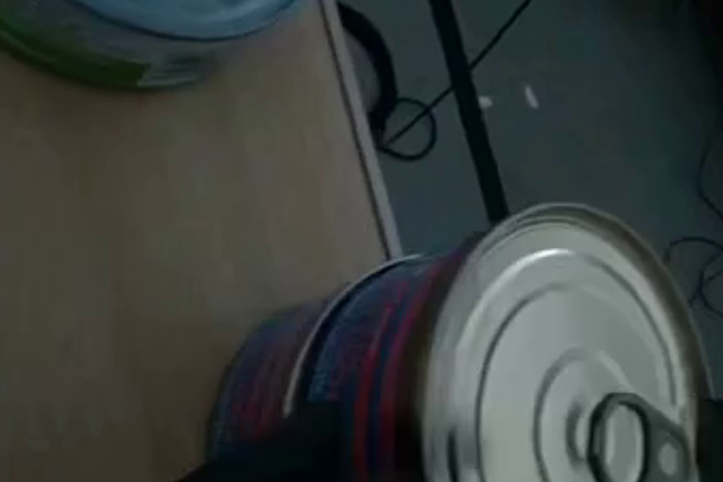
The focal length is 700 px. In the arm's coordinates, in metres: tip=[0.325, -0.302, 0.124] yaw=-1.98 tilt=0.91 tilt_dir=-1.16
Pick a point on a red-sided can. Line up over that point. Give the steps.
Red-sided can: at (511, 455)
Going straight down, the gripper lands at: (518, 429)
Error right in the image ≈ -0.002 m
Error up in the image ≈ -0.004 m
Image right, in the arm's axes = (cos(yaw), sin(yaw)) = (cos(-1.98), sin(-1.98)) = (-0.398, -0.917)
Image up, in the arm's axes = (-sin(yaw), cos(yaw)) = (0.917, -0.398)
Move = error right × image right + error up × image up = -0.002 × (-0.398, -0.917) + (-0.004) × (0.917, -0.398) = (-0.003, 0.003) m
Target = tip + move = (0.325, -0.302) + (-0.003, 0.003) = (0.322, -0.299) m
Distance to move = √((-0.003)² + 0.003²) = 0.004 m
Lined up already (within 0.02 m)? 0.004 < 0.02, so yes
